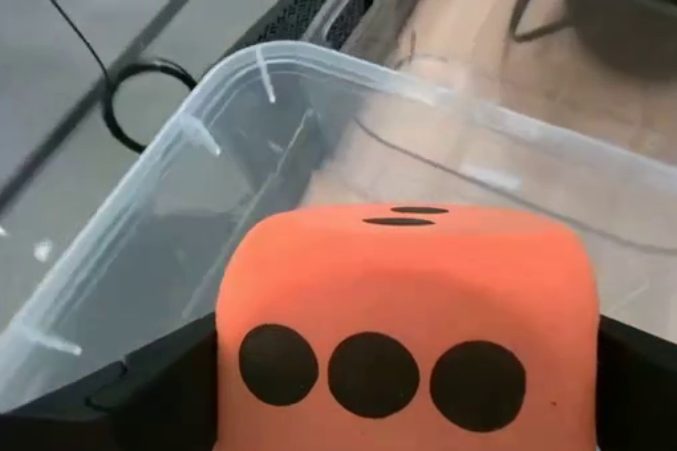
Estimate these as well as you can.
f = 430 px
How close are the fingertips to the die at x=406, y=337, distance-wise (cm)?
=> 3.0 cm
